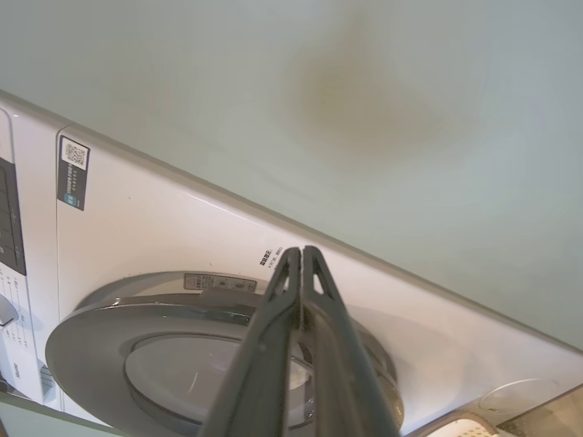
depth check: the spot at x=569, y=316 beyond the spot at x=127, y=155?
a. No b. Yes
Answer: b
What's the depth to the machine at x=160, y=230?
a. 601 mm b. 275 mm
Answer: b
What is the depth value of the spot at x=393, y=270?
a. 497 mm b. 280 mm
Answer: b
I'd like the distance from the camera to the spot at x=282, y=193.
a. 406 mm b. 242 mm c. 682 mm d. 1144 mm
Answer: b
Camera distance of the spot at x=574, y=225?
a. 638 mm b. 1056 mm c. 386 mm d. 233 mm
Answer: d
